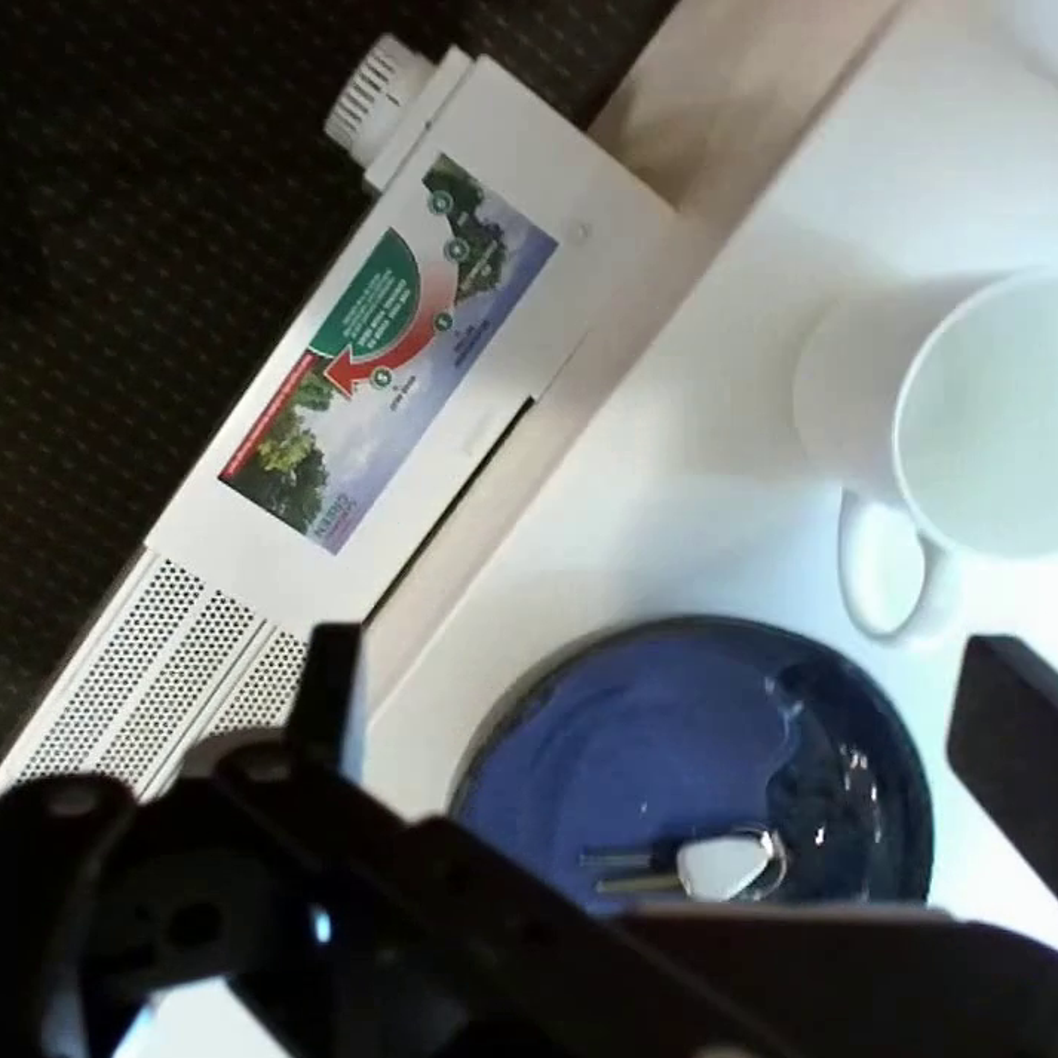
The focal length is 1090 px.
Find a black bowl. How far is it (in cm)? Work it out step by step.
Location: (619, 713)
Edge pixels: (463, 769), (916, 754)
Apparent span = sqrt((916 - 463)^2 + (769 - 754)^2) = 453 px
Real span ≈ 16.3 cm
Distance from the camera = focal length * real span / apparent span = 1090 * 16.3 / 453 = 39.2 cm
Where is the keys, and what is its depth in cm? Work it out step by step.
Location: (726, 864)
Edge pixels: (599, 879), (783, 859)
Apparent span = sqrt((783 - 599)^2 + (879 - 859)^2) = 185 px
Real span ≈ 7.5 cm
Distance from the camera = focal length * real span / apparent span = 1090 * 7.5 / 185 = 44.2 cm
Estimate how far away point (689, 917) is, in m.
0.094
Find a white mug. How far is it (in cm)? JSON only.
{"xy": [1035, 417], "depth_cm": 34.9}
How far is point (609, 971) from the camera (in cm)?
7.7
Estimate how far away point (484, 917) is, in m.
0.085
